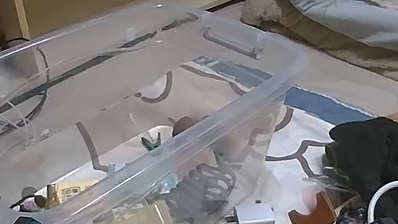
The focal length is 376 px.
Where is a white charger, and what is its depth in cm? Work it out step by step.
Location: (254, 217)
Edge pixels: (225, 222), (274, 215)
Size in pixels = √((274 − 225)² + (222 − 215)²) = 49 px
Physical size ≈ 6.1 cm
Distance = focal length × physical size / size in pixels = 376 × 6.1 / 49 = 46.8 cm
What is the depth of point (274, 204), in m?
0.487
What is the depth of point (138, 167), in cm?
26.1
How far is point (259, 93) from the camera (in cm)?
35.0
